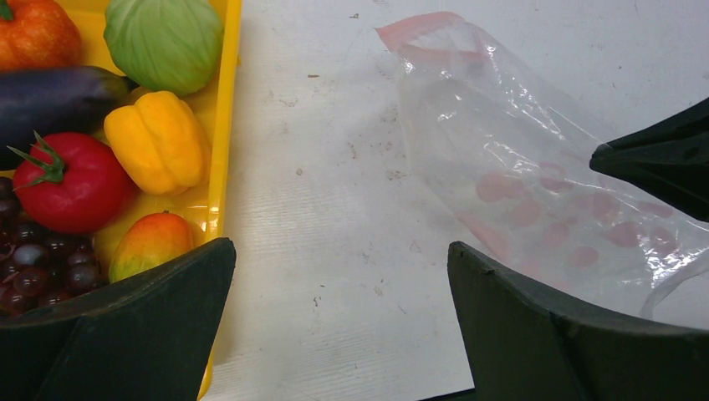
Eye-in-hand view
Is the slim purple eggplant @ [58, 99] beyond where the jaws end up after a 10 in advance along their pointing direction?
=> No
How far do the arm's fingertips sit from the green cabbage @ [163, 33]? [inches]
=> roughly 10.2 in
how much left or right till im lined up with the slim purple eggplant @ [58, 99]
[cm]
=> Close to 23.9 cm left.
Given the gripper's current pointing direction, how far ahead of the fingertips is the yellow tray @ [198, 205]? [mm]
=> 137 mm.
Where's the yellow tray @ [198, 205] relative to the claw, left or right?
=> Easy: left.
